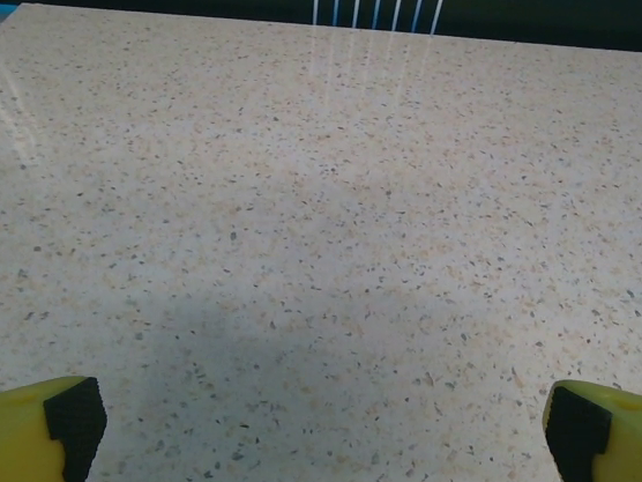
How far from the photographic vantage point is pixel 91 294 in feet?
0.700

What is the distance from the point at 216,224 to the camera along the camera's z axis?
0.246 m

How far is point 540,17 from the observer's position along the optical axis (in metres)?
0.414

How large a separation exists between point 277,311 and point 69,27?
0.323 meters

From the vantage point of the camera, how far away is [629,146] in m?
0.320

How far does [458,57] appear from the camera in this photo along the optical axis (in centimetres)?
38.0

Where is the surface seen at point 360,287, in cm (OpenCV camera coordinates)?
(2.0, 2.3, 22.7)

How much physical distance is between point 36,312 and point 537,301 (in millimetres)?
244

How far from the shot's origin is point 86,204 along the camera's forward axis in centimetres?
24.9

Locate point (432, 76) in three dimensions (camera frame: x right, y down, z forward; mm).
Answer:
(89, -131, 357)

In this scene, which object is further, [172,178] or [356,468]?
[172,178]

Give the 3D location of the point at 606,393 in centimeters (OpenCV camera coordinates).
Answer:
(5.2, 2.8, 8.2)

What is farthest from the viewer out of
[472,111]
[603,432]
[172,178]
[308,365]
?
[472,111]

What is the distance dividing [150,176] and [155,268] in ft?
0.225

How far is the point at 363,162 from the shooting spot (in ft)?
0.942

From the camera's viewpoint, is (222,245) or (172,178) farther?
(172,178)

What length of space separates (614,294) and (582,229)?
0.045 metres

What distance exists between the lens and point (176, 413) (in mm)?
182

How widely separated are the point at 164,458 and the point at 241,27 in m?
0.345

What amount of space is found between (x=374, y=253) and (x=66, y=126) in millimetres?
217

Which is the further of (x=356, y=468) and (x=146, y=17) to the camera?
(x=146, y=17)

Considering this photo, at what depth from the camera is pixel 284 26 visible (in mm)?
393

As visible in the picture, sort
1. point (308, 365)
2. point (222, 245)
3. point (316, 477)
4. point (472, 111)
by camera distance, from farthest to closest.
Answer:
point (472, 111), point (222, 245), point (308, 365), point (316, 477)
